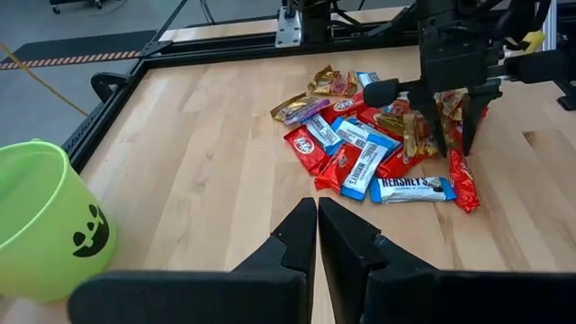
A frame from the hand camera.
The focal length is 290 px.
**Question:** A vertical line starts at the photo's centre and slides sideways. To reach a side edge without ever crossing the candy at (392, 189), which way should it slide, right or left?
a. left b. right
**Answer:** a.

**Question:** If you ran np.fliplr on the photo, which side would the green bucket at (57, 229) appear on, left or right?
a. right b. left
**Answer:** a.

**Question:** Where would you grab the candy at (392, 189), its right or left side, to pull it in toward the middle of the image?
a. right b. left
**Answer:** b.

